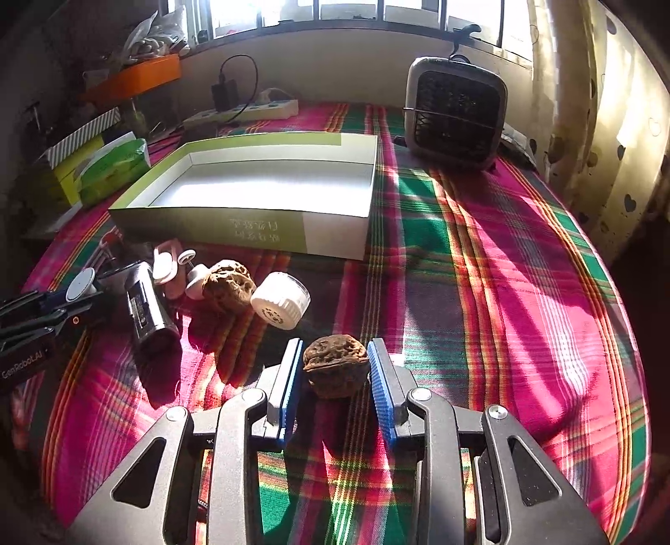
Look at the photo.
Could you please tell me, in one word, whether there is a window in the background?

Yes

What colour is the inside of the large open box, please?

The inside of the large open box is white.

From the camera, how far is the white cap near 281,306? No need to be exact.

Around 12 cm.

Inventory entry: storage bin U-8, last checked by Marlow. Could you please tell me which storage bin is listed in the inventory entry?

Storage bin U-8

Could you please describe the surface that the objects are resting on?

The objects are resting on a table covered with a colourful plaid cloth.

